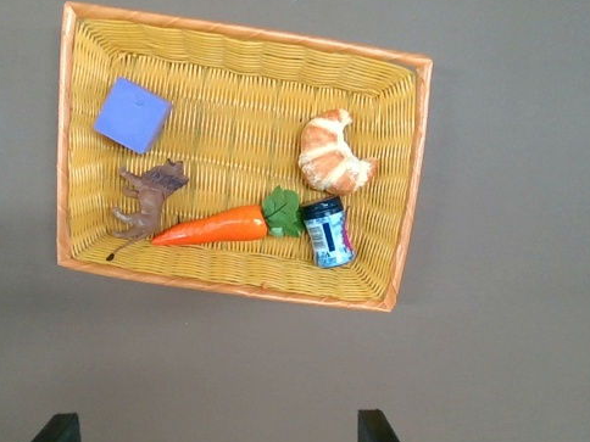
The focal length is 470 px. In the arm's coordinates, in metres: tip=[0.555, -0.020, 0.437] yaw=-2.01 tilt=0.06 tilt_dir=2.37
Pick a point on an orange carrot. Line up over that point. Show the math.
Orange carrot: pixel (243, 223)
Where the gripper would land: (246, 239)
Offset right in the image: about -0.003 m
Offset up in the image: about 0.020 m
Image right, in the arm's axes = (cos(yaw), sin(yaw)) = (cos(-2.01), sin(-2.01)) = (-0.425, -0.905)
Image up, in the arm's axes = (-sin(yaw), cos(yaw)) = (0.905, -0.425)
Move = offset right * image right + offset up * image up = -0.003 * (-0.425, -0.905) + 0.020 * (0.905, -0.425) = (0.019, -0.006) m
New position = tip + move = (0.555, -0.020) + (0.019, -0.006) = (0.574, -0.026) m
Length of the move = sqrt(0.019^2 + (-0.006)^2) = 0.01992 m
Already lined up (within 0.02 m)? 0.01992 < 0.02, so yes
